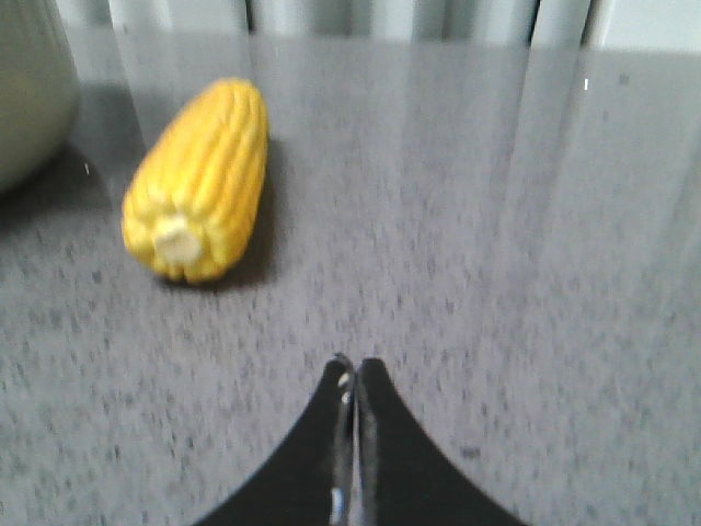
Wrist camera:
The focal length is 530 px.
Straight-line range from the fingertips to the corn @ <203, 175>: 0.131 m.
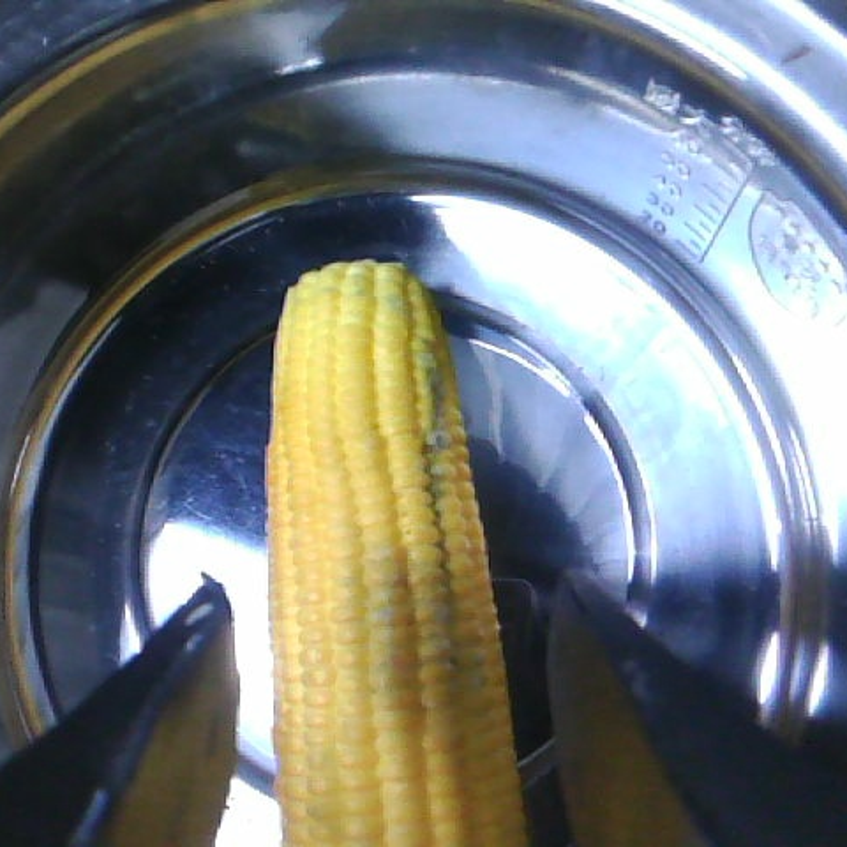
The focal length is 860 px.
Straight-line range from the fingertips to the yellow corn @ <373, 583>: 0.047 m.
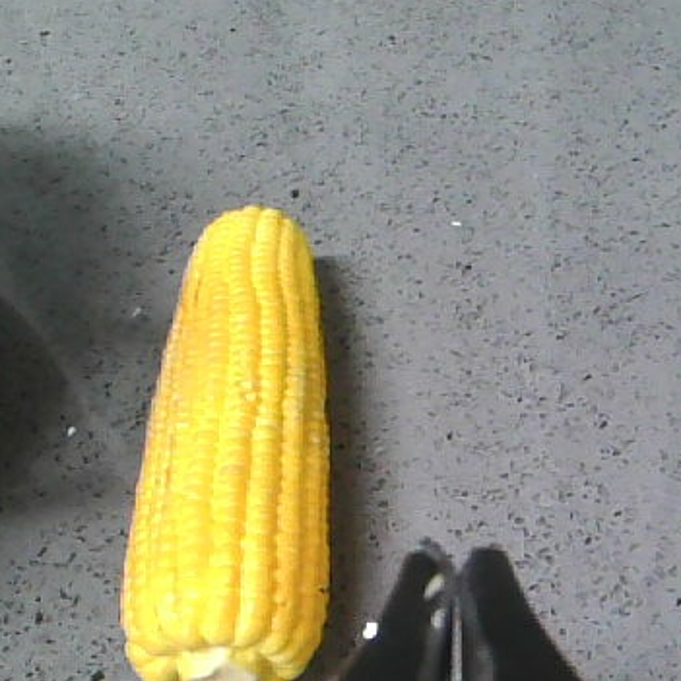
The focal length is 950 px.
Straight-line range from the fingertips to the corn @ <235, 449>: 0.143 m.
